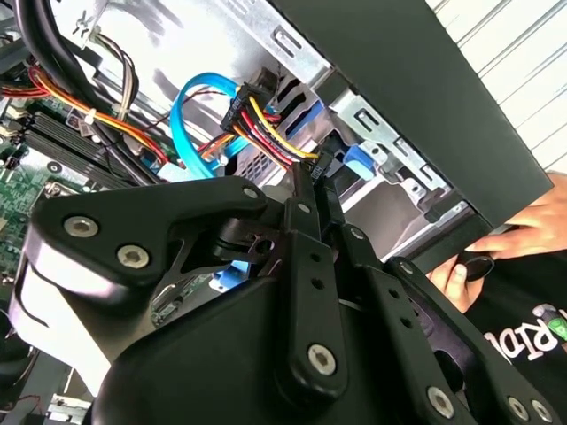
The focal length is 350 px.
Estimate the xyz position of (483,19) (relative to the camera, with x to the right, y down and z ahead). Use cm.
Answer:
(16.7, -15.9, 28.8)

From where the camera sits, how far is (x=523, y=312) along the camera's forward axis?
42.9 cm

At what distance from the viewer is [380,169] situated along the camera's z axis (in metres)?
0.178

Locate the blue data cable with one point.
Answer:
(180,127)

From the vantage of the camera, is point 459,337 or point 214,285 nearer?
point 459,337

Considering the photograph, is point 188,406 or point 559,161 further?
point 559,161

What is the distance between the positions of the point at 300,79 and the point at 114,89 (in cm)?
21.6

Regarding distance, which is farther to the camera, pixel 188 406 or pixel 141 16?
pixel 141 16

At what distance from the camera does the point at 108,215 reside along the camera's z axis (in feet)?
0.248

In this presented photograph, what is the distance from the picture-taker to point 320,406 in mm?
62

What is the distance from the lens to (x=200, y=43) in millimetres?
275

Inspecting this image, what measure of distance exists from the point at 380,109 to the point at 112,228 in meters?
0.112

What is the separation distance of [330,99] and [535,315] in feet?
1.425

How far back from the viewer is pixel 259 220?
119 mm

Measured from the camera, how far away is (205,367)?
0.198 ft

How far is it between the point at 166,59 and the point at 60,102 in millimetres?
90

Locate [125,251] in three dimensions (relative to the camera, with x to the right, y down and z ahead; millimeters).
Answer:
(-32, 8, 70)

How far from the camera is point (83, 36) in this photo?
211 mm
